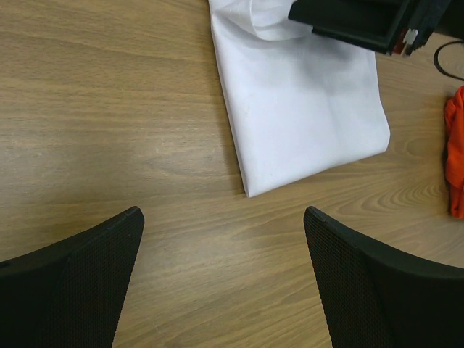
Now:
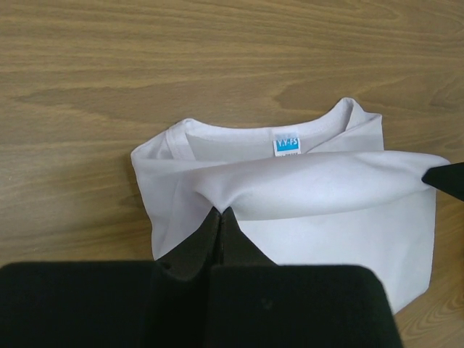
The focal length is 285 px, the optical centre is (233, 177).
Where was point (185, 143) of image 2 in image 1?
out of view
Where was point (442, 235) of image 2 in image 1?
[424, 130]
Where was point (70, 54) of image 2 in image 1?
out of view
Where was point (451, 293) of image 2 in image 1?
[430, 181]
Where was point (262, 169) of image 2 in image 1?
out of view
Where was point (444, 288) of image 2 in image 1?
[425, 174]
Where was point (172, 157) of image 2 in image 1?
out of view
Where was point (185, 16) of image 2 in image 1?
out of view
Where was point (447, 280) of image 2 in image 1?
[427, 169]
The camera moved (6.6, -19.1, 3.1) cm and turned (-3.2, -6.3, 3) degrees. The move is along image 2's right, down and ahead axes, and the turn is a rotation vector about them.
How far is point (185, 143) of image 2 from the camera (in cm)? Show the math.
Same point in image 1: out of view, so can't triangulate
Depth ≈ 21.3 cm
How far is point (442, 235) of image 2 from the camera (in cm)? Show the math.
Same point in image 1: (424, 130)
Lens distortion: small
Corrected for the turn = (424, 130) rotated by (3.2, 6.3, -3) degrees = (473, 97)
Disparity in y = 97 - 235 = -138 px
Pixels from centre = 97 - 177 = -80 px
Depth = (focal length × move down - pixels from centre × move ahead) / disparity = (285 × (-19.1) - (-80) × 3.1) / (-138) = (-5443.5 - (-248)) / (-138) = -5195.5 / (-138) = 37.6 cm
